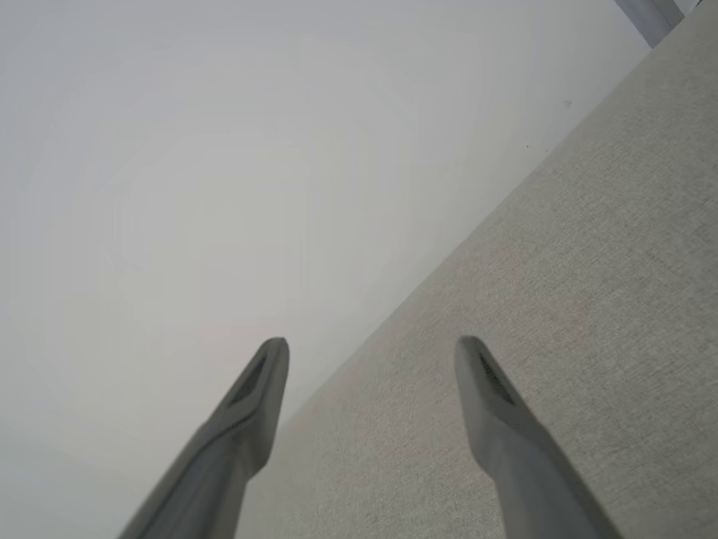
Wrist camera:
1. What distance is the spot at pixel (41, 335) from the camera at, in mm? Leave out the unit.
665
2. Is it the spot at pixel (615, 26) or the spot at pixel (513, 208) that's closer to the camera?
spot at pixel (513, 208)
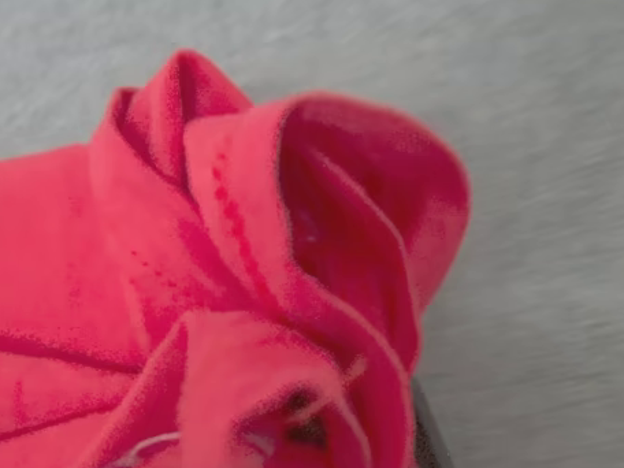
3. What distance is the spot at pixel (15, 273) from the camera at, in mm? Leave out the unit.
154
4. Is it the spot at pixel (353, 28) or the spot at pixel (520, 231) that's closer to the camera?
spot at pixel (520, 231)
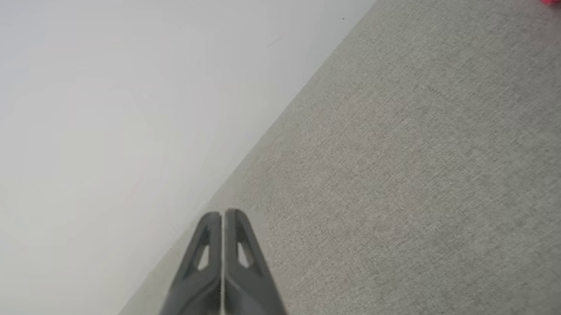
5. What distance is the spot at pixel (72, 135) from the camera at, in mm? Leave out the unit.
578
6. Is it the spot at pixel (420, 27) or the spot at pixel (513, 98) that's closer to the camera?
spot at pixel (513, 98)
